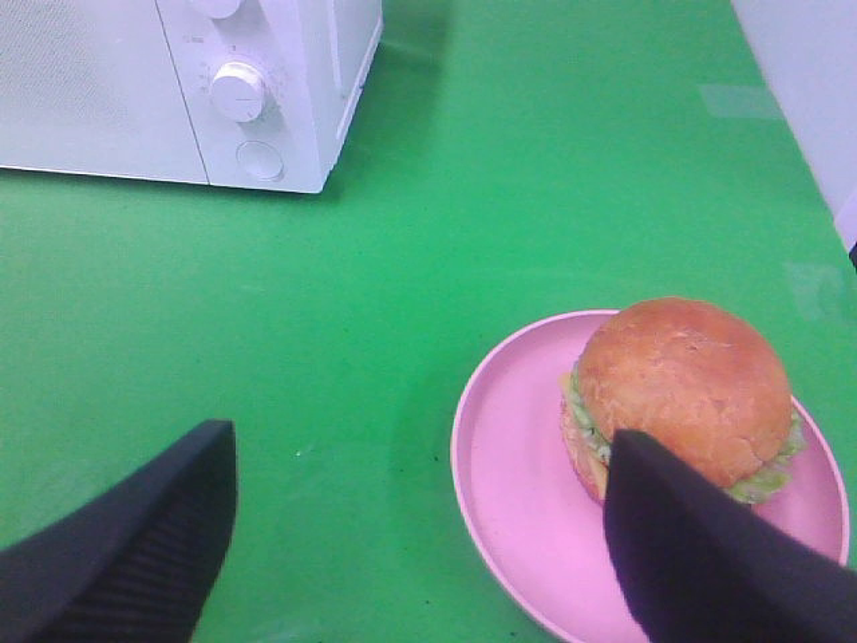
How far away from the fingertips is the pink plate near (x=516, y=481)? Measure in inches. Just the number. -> 10.5
